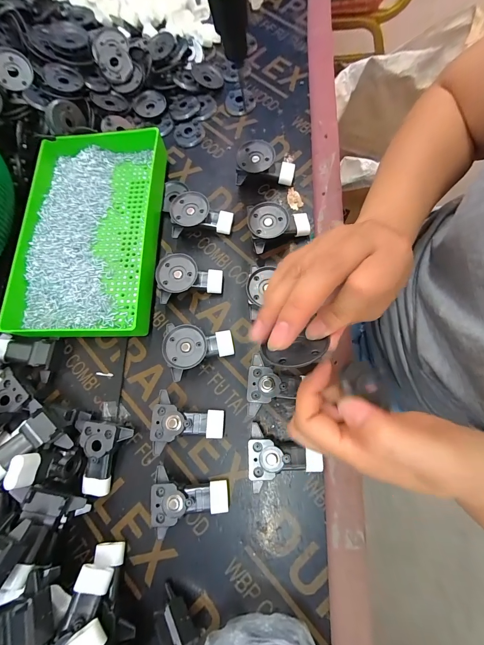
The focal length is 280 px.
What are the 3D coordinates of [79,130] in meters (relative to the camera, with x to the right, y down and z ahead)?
(-0.191, -0.223, 0.346)

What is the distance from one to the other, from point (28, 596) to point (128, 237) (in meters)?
0.325

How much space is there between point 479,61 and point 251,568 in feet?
1.623

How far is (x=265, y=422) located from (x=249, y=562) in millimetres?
118

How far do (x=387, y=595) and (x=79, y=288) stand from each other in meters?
1.358

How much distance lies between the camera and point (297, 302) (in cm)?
14.7

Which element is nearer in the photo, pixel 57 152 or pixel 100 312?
pixel 100 312

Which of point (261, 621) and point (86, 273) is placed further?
point (86, 273)

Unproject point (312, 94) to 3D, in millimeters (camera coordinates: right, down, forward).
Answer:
(89, -289, 375)

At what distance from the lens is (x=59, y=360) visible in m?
0.313

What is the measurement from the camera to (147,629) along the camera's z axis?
0.735ft

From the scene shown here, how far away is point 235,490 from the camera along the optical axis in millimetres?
254

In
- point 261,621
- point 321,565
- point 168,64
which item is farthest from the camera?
point 168,64

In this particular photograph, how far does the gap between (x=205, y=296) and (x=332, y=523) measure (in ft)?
0.805

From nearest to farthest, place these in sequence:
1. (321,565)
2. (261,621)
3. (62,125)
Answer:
(261,621), (321,565), (62,125)

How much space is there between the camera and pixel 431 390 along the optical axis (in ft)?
0.973

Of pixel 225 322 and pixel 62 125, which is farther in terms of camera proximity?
pixel 62 125

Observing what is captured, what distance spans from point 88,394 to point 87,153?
290mm

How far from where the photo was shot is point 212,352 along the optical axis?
281mm

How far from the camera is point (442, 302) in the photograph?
25.3 cm

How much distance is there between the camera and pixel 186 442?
27.2 cm

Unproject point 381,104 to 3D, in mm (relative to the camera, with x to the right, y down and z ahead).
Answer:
(352, -544, 735)

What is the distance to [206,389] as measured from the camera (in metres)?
0.285
